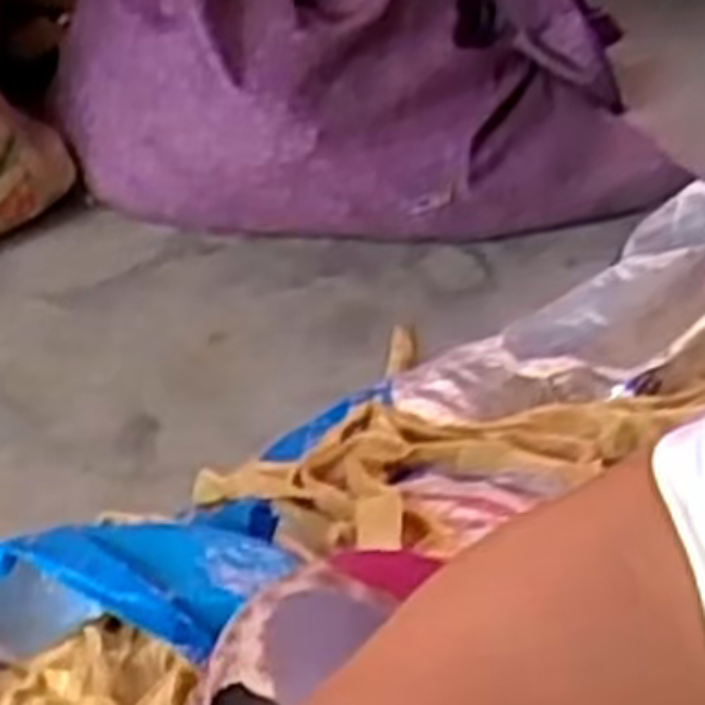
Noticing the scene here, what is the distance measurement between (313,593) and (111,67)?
3.261 ft

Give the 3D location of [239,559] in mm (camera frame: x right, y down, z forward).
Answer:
(-55, 101, 683)

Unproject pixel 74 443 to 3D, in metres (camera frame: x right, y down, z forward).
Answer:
(-0.226, 0.074, 1.136)

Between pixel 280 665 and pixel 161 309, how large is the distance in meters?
0.938

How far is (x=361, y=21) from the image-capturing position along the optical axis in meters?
1.384

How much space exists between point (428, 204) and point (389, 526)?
0.666 meters

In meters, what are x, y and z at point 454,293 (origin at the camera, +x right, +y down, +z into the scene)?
(0.093, -0.054, 1.345)

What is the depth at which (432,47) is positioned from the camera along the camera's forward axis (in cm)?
142.8

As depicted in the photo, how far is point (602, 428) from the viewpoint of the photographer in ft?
3.300

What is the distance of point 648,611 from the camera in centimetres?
34.4

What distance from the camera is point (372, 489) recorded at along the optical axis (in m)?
0.783

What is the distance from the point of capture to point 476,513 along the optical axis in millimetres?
827

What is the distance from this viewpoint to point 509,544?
0.362 meters

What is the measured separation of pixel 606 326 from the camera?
1146 mm

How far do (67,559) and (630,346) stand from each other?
58.5 centimetres

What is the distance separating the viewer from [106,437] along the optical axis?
1.148 metres
